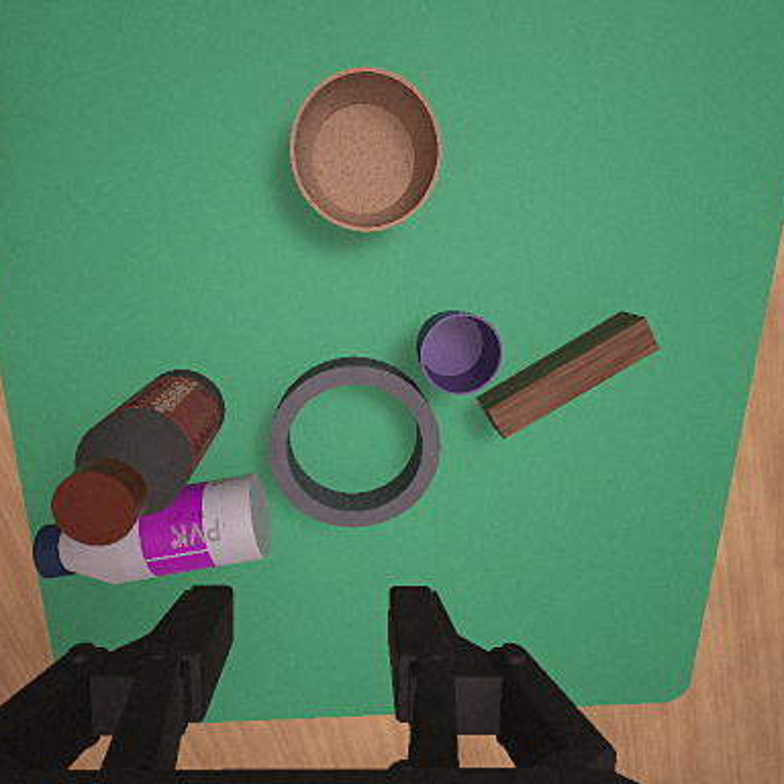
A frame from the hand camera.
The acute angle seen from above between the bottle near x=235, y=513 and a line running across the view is 9°.
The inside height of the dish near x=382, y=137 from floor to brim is 1 in.
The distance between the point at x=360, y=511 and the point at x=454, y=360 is 4 in.
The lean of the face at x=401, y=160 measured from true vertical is 90°.
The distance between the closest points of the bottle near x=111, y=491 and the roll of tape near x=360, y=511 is 1 in.
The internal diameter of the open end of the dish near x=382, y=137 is 3 in.
